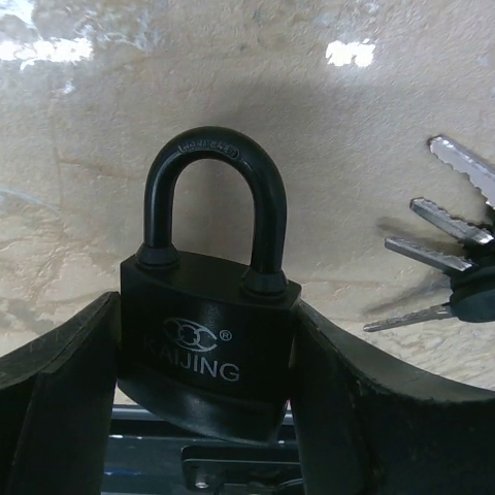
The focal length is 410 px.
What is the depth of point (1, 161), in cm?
13.5
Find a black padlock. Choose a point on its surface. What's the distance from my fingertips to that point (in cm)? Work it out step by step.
Where the fingertips would meet: pixel (203, 302), depth ≈ 14.9 cm
Black padlock: pixel (208, 310), depth ≈ 10.9 cm
Ahead = object depth − fingertip depth = 10.9 − 14.9 = -4.0 cm
Right of the fingertips ≈ 0.2 cm
Down from the fingertips ≈ -0.3 cm
Straight-line distance = √(ahead² + right² + down²) = √((-4.0)² + 0.2² + (-0.3)²) = 4.0 cm
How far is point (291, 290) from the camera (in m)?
0.117
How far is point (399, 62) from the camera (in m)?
0.108
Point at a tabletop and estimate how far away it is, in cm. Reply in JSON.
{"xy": [23, 103], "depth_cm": 12.1}
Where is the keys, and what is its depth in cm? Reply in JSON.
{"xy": [488, 289], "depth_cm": 14.2}
